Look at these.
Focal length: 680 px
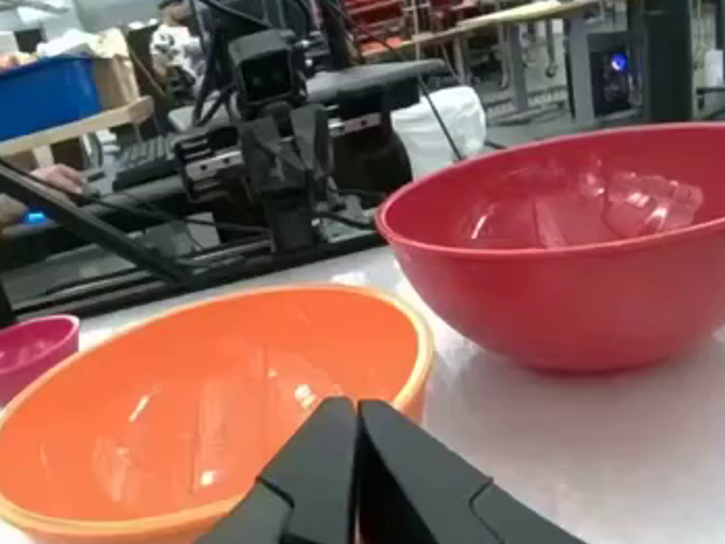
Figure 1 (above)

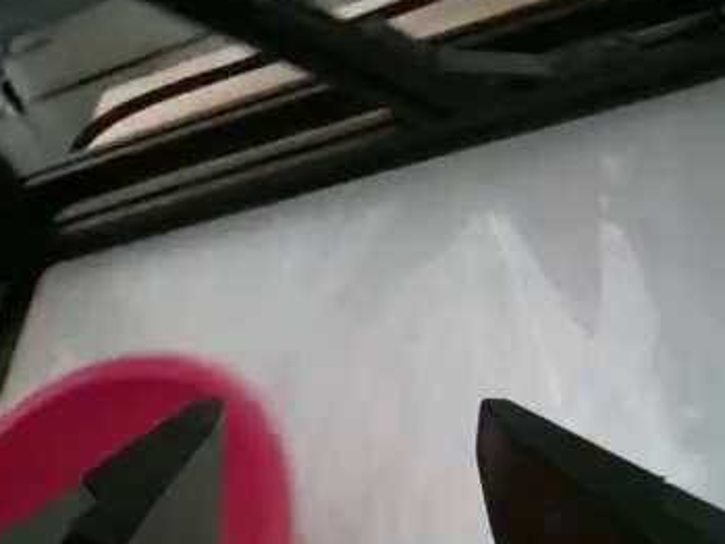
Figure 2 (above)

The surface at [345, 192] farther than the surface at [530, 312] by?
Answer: ~0.085 meters
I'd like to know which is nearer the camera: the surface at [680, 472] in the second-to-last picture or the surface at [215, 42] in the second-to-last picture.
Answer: The surface at [680, 472] in the second-to-last picture
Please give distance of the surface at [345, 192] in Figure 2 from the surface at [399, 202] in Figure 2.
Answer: ~0.033 meters
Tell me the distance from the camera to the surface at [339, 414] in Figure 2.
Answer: ~0.249 meters
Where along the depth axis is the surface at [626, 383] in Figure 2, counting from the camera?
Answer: ~0.231 meters
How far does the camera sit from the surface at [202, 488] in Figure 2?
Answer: ~0.083 meters
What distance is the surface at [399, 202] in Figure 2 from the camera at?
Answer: ~0.330 meters
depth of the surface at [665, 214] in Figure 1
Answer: ~0.498 meters
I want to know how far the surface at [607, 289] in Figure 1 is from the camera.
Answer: ~0.352 meters
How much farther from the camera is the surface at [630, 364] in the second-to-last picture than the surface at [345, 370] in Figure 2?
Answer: 0.139 meters
